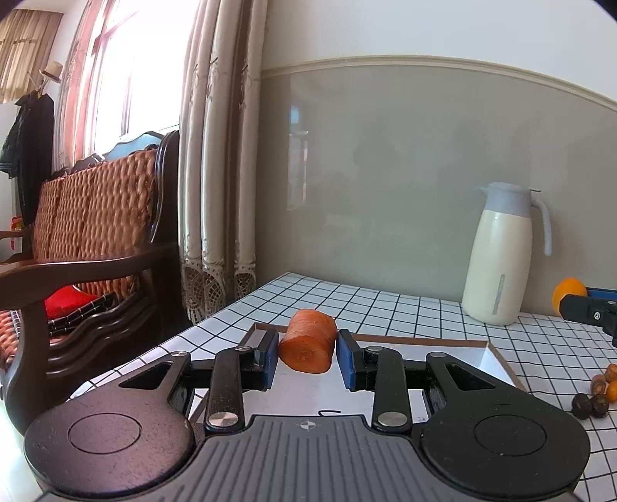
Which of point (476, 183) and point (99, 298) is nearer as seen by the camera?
point (476, 183)

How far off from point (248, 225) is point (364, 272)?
0.994 feet

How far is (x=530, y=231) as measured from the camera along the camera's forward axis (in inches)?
16.91

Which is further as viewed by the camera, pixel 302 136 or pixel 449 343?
pixel 302 136

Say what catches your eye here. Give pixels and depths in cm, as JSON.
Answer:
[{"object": "carrot chunk", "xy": [307, 341], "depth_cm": 13.4}, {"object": "box", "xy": [497, 356], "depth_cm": 30.5}]

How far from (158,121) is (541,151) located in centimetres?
132.2

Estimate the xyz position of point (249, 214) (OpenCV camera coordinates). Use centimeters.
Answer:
(-14.5, -12.7, 69.2)

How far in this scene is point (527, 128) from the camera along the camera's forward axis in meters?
0.444

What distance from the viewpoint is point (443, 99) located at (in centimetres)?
51.3

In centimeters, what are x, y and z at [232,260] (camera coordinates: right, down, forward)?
(-19.3, -1.5, 72.0)

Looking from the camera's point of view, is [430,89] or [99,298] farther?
[99,298]

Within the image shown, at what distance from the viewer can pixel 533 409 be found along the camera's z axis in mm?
51

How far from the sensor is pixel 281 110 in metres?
0.671

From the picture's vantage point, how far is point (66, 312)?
0.596 meters

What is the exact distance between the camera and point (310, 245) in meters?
0.720

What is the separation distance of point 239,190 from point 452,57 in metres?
0.613

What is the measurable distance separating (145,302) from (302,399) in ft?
2.011

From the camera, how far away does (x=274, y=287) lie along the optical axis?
2.097 feet
